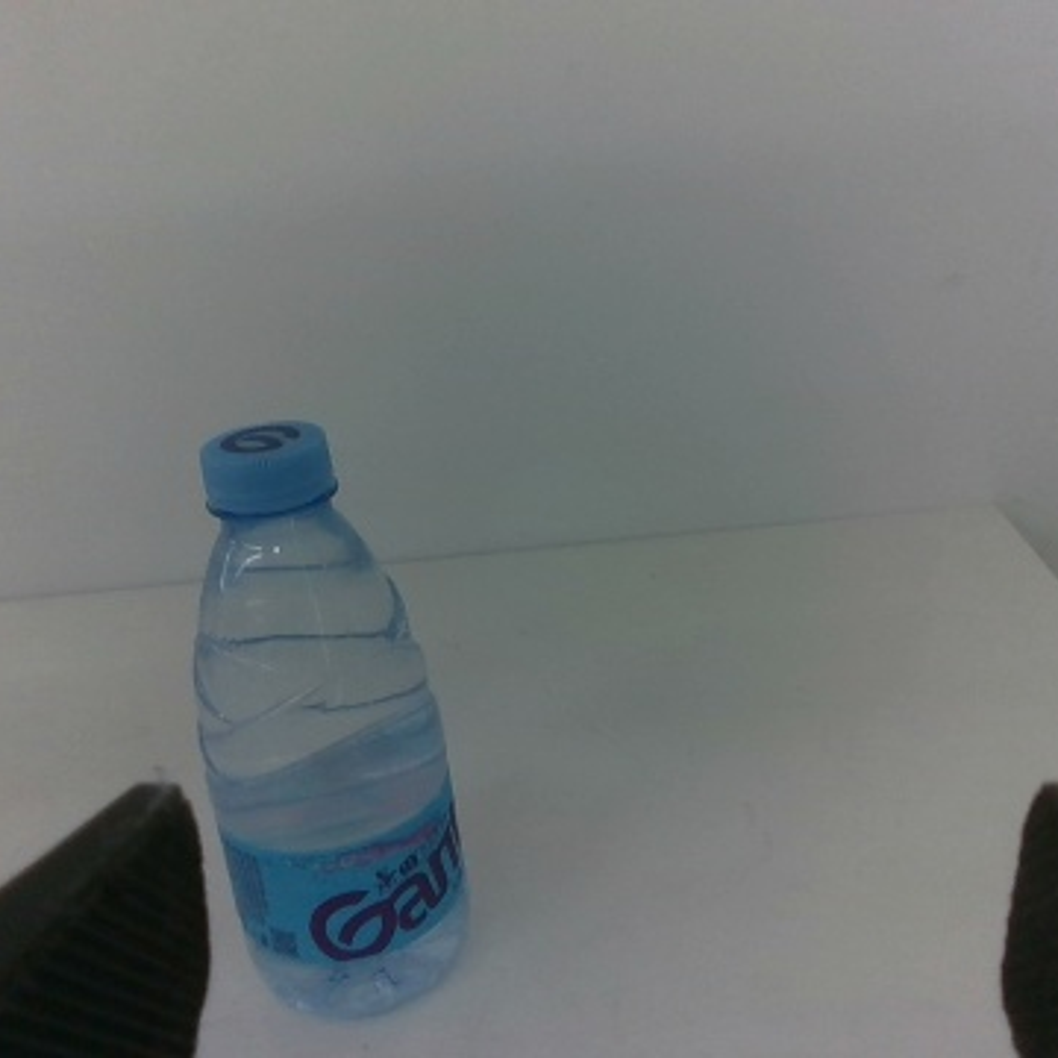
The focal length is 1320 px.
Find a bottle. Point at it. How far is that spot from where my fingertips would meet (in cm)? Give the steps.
Where the fingertips would meet: pixel (600, 894), depth ≈ 11.9 cm
Bottle: pixel (318, 715), depth ≈ 34.3 cm
Ahead = object depth − fingertip depth = 34.3 − 11.9 = 22.4 cm
Right of the fingertips ≈ -5.9 cm
Down from the fingertips ≈ 1.4 cm
Straight-line distance = √(ahead² + right² + down²) = √(22.4² + (-5.9)² + 1.4²) = 23.2 cm
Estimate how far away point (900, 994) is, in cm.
35.9
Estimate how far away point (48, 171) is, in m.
0.59
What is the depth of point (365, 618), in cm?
34.9
